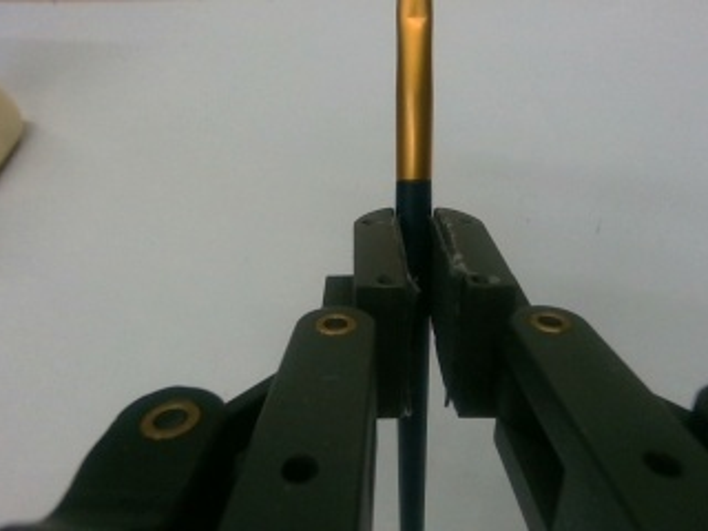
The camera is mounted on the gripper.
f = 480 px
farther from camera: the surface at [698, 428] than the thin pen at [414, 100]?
no
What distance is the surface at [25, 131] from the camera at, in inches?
12.6 inches.
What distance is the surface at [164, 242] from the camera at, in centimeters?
It's 24.4 centimeters away.
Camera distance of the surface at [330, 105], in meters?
I'd estimate 0.267 meters.
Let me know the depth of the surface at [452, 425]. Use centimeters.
I'd say 16.9 centimeters.
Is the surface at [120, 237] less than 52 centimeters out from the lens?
yes
